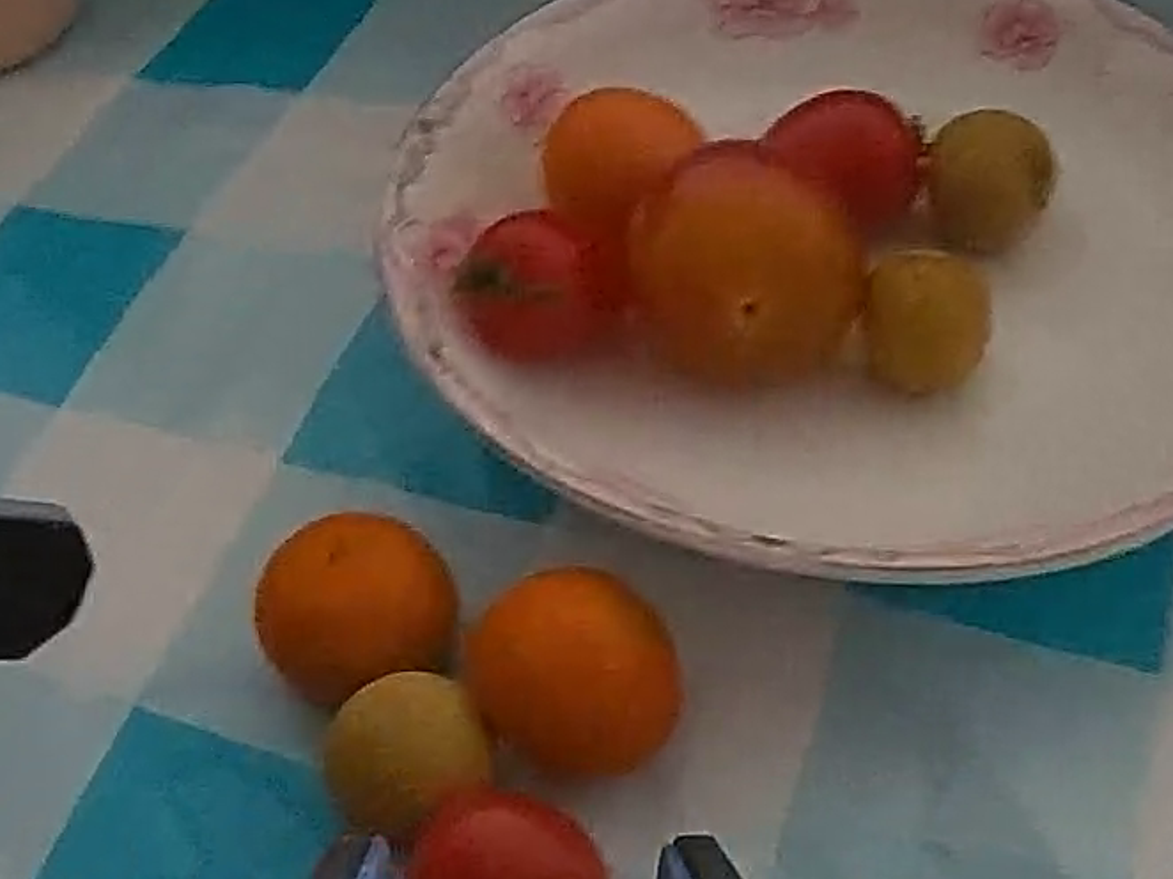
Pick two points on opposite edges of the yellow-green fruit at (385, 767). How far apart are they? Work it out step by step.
Physical span ≈ 2.5 cm
Endpoints: (334, 800), (476, 712)
Span in pixels = √((476 - 334)² + (800 - 712)²) = 167 px
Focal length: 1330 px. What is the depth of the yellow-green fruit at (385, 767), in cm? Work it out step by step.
Distance from the camera = focal length · physical span / span in pixels = 1330 · 2.5 / 167 = 19.9 cm
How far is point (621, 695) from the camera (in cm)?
19.0
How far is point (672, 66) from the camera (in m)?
0.287
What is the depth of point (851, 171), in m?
0.240
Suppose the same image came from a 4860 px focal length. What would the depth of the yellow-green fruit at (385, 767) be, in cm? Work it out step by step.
Distance from the camera = focal length · physical span / span in pixels = 4860 · 2.5 / 167 = 72.8 cm
